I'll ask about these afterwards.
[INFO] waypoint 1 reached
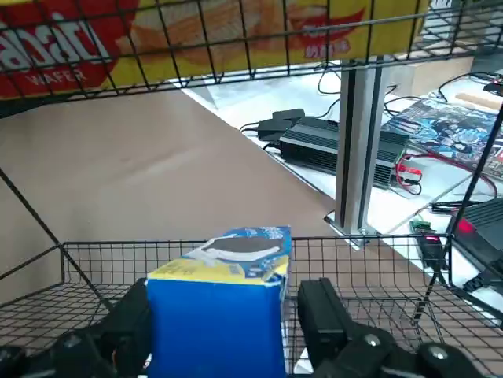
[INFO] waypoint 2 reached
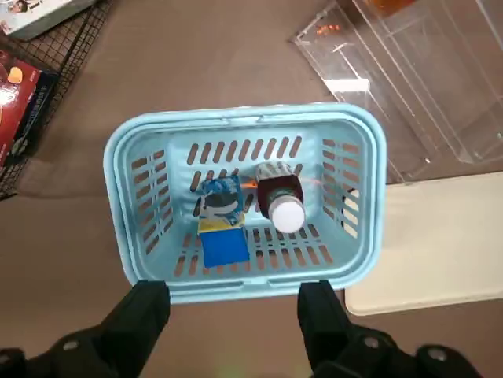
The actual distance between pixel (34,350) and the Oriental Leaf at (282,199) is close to 613 mm.
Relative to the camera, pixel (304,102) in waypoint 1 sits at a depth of 918 mm.
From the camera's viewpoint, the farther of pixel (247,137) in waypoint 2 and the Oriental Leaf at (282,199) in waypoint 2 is pixel (247,137) in waypoint 2.
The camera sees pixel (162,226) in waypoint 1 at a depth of 575 mm.
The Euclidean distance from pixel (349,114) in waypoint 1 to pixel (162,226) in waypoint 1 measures 386 mm.
